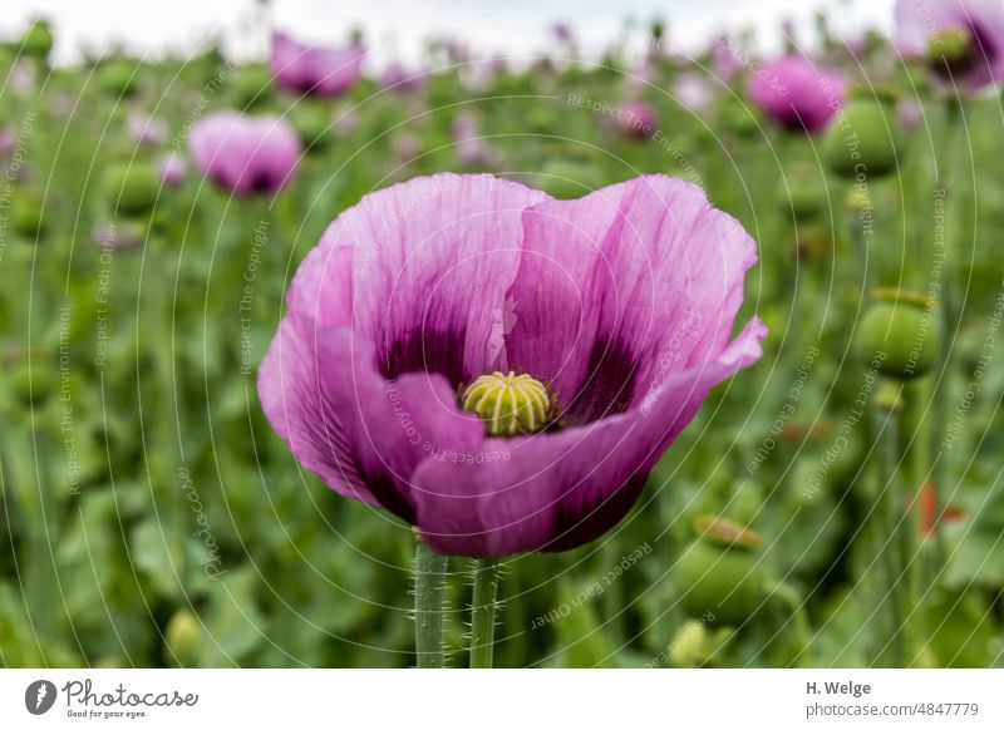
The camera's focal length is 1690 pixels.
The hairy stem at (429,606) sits 13.4 inches from the camera.
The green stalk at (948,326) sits 24.4 inches from the camera.
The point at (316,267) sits 13.1 inches from the camera.
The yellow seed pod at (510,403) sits 13.6 inches from the camera.
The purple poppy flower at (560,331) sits 14.5 inches from the camera.
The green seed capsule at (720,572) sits 18.9 inches from the camera.
